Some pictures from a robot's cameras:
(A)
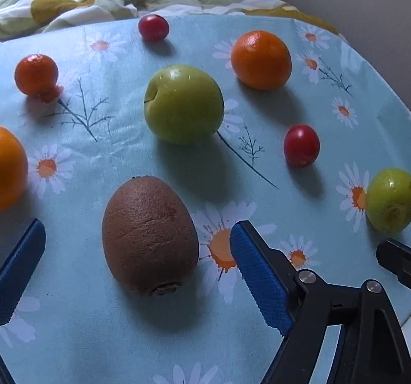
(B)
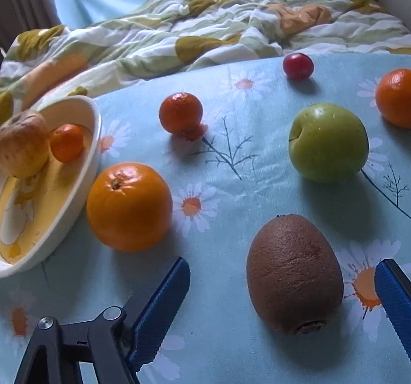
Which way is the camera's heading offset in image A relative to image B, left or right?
Right.

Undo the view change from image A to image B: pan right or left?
Right.

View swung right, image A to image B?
No.

